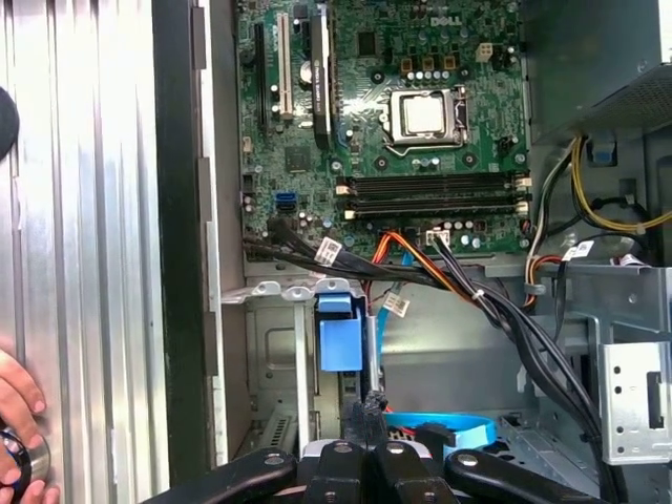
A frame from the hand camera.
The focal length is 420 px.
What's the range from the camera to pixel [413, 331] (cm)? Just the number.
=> 37.3
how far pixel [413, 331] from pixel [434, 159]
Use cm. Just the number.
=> 15.2
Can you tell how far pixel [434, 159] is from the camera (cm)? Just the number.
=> 35.0
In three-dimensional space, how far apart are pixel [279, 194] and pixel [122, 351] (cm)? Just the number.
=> 20.2
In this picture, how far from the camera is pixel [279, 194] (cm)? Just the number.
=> 35.1
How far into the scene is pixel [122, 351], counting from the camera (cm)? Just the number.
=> 37.3
